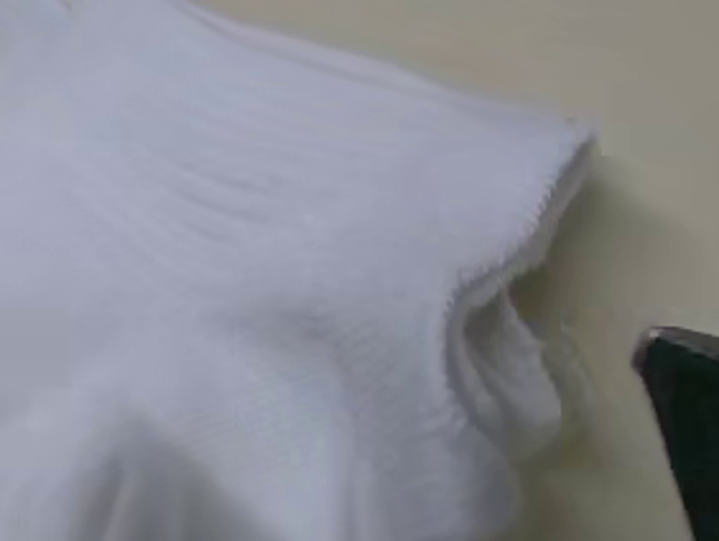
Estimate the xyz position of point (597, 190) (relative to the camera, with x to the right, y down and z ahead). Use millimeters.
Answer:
(34, -12, 150)

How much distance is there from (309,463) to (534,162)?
50 mm

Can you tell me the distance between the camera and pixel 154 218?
16.1cm

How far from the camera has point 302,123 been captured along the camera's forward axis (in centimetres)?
16.4

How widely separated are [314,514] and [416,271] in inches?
1.29

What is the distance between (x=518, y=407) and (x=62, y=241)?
0.261ft

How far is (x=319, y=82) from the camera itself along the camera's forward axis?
6.62 inches

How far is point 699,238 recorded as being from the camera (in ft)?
0.47

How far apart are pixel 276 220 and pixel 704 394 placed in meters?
0.07

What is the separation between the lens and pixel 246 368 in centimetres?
13.5

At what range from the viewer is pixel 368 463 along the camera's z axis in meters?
0.12

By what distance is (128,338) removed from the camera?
5.82 inches

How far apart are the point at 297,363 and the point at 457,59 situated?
0.06 meters

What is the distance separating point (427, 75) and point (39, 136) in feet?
0.23

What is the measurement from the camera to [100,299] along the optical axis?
153 millimetres

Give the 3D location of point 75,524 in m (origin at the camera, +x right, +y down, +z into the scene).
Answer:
(-0.036, 0.032, 0.122)

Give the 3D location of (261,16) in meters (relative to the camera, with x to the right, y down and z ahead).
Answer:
(-0.018, -0.046, 0.178)

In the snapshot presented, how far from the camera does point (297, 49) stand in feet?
0.57
